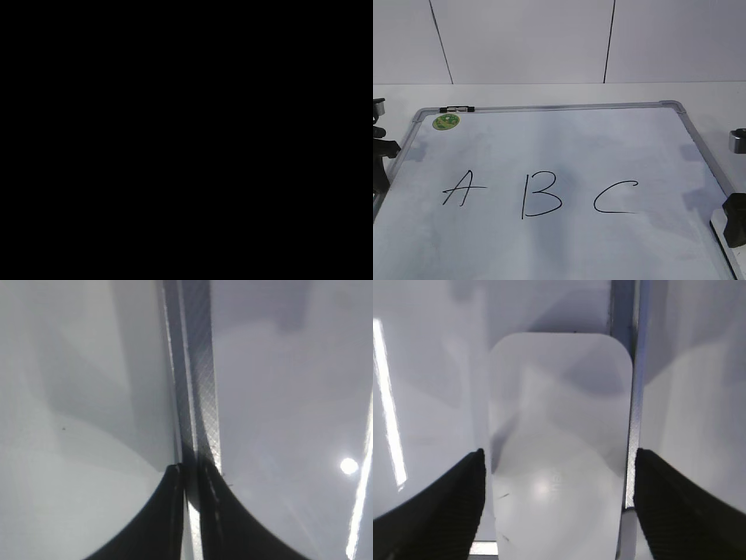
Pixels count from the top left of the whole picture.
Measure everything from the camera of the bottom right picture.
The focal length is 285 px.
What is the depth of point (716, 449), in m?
0.174
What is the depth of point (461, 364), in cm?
15.8
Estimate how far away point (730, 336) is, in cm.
15.1
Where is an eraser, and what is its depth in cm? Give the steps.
Location: (559, 442)
Opposite edges: (491, 445), (626, 445)
Apparent size = 626 - 491 = 135 px
True size ~ 6.3 cm
Depth = focal length * true size / apparent size = 285 * 6.3 / 135 = 13.3 cm
